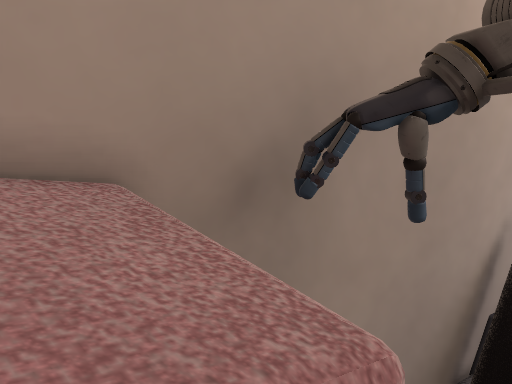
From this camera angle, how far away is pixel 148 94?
0.389m

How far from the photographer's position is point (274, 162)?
513 mm

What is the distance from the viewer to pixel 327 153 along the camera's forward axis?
1.295ft

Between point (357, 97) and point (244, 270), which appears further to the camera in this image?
point (357, 97)

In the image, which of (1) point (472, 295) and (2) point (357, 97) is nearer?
(2) point (357, 97)

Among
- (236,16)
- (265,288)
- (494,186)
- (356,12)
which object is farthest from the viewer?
(494,186)

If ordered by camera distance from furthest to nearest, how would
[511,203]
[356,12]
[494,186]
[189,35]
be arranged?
[511,203]
[494,186]
[356,12]
[189,35]

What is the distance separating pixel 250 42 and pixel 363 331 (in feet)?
1.024

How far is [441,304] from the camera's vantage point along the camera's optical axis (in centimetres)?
96.5

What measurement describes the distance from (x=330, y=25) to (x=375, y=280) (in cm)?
41.2

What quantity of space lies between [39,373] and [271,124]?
1.270 ft

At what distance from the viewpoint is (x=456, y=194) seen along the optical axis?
0.858 metres

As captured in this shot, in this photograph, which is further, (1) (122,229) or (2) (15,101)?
(2) (15,101)

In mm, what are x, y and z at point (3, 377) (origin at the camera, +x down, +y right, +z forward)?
(51, -70, 130)

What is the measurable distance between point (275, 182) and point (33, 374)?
0.404m

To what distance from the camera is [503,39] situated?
0.367 m

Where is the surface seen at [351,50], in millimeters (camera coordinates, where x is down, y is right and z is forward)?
(-164, 111, 545)

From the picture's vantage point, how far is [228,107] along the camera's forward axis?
1.472 ft

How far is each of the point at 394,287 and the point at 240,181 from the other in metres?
0.435

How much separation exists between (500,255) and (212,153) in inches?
37.22

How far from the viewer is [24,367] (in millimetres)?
136

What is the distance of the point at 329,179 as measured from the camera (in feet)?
1.930

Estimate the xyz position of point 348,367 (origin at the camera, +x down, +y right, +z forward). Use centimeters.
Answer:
(6.8, 3.6, 18.2)
